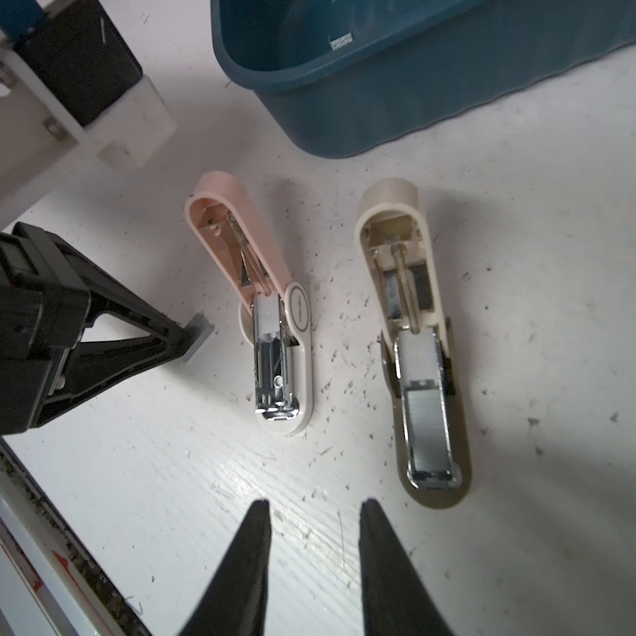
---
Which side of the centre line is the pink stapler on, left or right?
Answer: Left
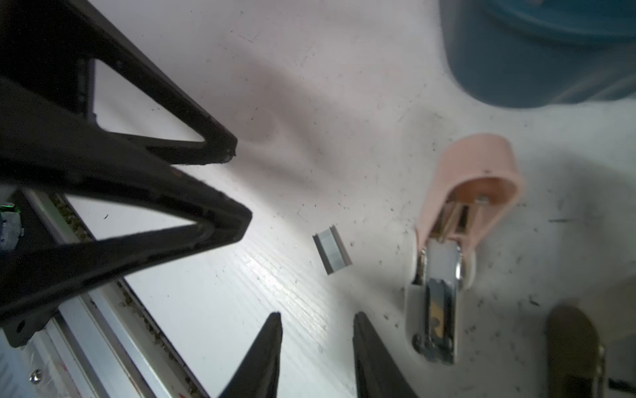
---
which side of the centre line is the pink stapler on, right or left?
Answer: Right
